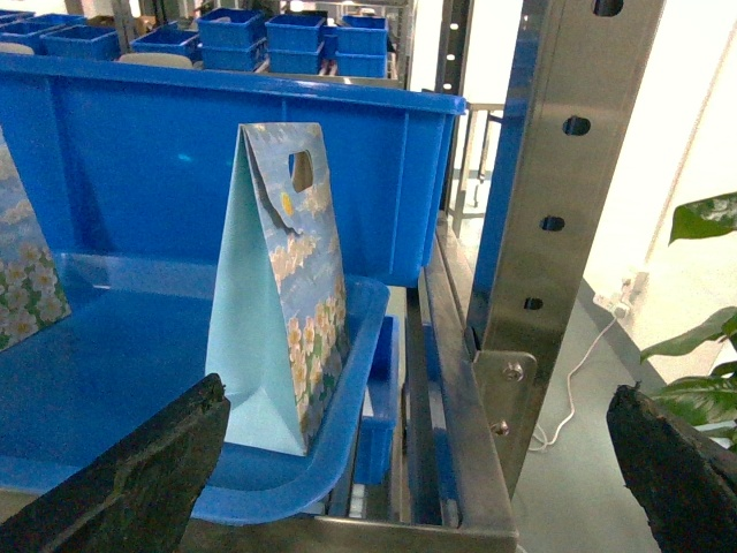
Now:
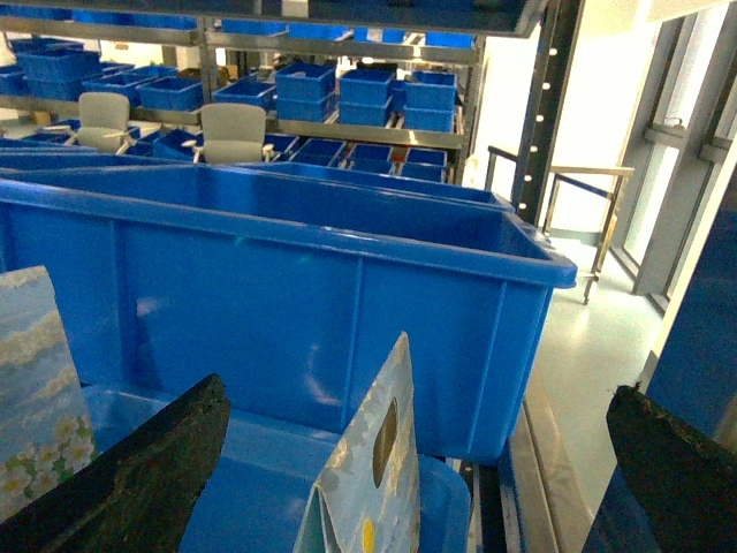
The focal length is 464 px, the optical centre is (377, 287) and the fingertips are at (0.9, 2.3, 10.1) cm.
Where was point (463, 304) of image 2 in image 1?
[374, 139]
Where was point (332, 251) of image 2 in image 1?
[259, 95]
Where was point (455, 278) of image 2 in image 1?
[366, 115]
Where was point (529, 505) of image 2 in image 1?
[438, 298]
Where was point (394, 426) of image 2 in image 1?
[310, 175]
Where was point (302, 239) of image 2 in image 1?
[231, 85]
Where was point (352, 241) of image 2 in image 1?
[276, 83]
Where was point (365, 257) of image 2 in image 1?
[288, 99]
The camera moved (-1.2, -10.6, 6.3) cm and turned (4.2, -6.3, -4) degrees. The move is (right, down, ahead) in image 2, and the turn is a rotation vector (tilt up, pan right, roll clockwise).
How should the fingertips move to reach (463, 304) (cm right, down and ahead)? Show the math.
Match in image 1: (374, 139)
Lens distortion: small
With the camera's turn undone = (374, 139) rotated by (-4.2, 6.3, 4) degrees = (434, 177)
Parallax in y = 177 − 304 = -127 px
Pixels from centre = 177 − 287 = -110 px
Depth = (focal length × move down − pixels from centre × move ahead) ÷ parallax = (464 × (-10.6) − (-110) × 6.3) ÷ (-127) = (-4918.4 − (-693)) ÷ (-127) = -4225.4 ÷ (-127) = 33.3 cm
Right of the camera = (x − centre x) × depth ÷ focal length = (463 − 377) × 33.3 ÷ 464 = 6.2 cm
Down from the camera = (y − centre y) × depth ÷ focal length = (304 − 287) × 33.3 ÷ 464 = 1.2 cm
From the fingertips = (right, down, depth) − fingertips = (6.2, 1.2, 33.3) − (0.9, 2.3, 10.1) = (5.3, -1.1, 23.2) cm
Would the fingertips close on that exact spot? no
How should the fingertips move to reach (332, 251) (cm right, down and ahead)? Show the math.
Match in image 1: (259, 95)
Lens distortion: small
With the camera's turn undone = (259, 95) rotated by (-4.2, 6.3, 4) degrees = (326, 131)
Parallax in y = 131 − 251 = -120 px
Pixels from centre = 131 − 287 = -156 px
Depth = (focal length × move down − pixels from centre × move ahead) ÷ parallax = (464 × (-10.6) − (-156) × 6.3) ÷ (-120) = (-4918.4 − (-982.8)) ÷ (-120) = -3935.6 ÷ (-120) = 32.8 cm
Right of the camera = (x − centre x) × depth ÷ focal length = (332 − 377) × 32.8 ÷ 464 = -3.2 cm
Down from the camera = (y − centre y) × depth ÷ focal length = (251 − 287) × 32.8 ÷ 464 = -2.5 cm
From the fingertips = (right, down, depth) − fingertips = (-3.2, -2.5, 32.8) − (0.9, 2.3, 10.1) = (-4.1, -4.8, 22.7) cm
Would the fingertips close on that exact spot? no
